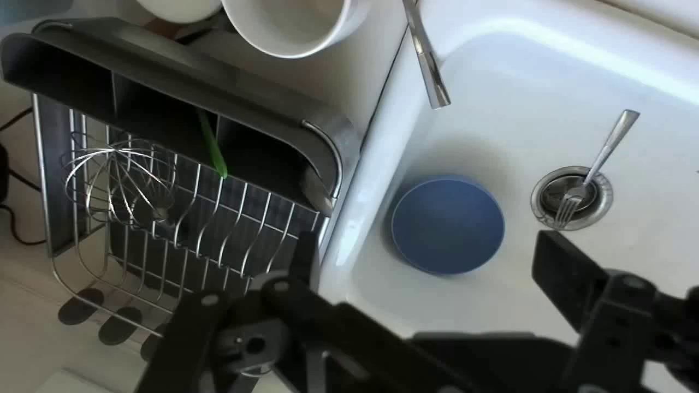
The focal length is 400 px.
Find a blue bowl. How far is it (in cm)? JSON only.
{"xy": [448, 226], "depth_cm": 62.1}
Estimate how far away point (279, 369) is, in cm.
11.3
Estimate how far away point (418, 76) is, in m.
0.40
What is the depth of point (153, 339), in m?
0.53
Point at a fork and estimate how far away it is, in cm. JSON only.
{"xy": [603, 150], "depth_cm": 57.3}
